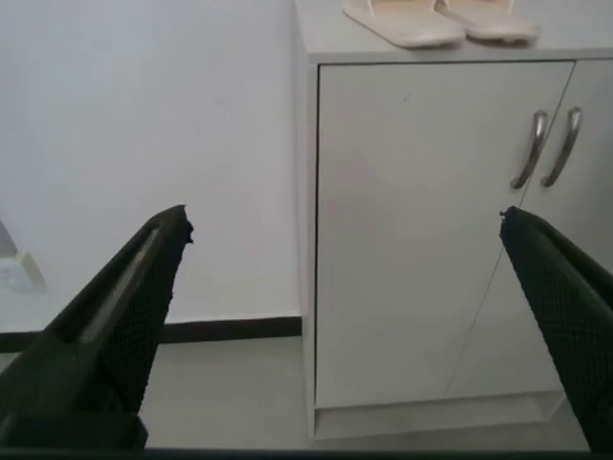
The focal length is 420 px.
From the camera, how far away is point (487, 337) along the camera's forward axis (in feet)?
2.016

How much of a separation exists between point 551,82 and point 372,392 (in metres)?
0.536

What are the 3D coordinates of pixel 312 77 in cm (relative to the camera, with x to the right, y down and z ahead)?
(0.4, -12.4, 33.7)

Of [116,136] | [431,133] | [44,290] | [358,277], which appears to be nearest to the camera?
[431,133]

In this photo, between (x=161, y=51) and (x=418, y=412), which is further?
(x=418, y=412)

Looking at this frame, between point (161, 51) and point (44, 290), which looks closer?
point (161, 51)

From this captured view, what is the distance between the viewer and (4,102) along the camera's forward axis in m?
0.581

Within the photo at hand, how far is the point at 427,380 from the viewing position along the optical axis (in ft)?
2.265

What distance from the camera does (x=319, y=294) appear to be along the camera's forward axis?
1.662 ft

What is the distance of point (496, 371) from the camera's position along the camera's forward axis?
2.267 ft

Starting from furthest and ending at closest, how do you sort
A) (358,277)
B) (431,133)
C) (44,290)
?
(44,290) > (358,277) > (431,133)

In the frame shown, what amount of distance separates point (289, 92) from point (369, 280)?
0.986 ft

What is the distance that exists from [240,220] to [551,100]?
1.668 feet

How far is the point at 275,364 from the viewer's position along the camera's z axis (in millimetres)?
889

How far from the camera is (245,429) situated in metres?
0.797

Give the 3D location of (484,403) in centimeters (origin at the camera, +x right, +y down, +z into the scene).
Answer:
(37.0, 36.1, 84.5)

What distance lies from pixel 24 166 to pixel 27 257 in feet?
0.613

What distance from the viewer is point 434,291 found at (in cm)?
53.3

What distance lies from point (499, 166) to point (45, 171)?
25.61 inches

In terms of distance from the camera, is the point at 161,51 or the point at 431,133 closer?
the point at 431,133

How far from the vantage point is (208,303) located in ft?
2.822

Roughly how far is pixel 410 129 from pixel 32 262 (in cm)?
71.6

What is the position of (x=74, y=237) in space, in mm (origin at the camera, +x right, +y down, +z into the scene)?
(-409, 12, 727)
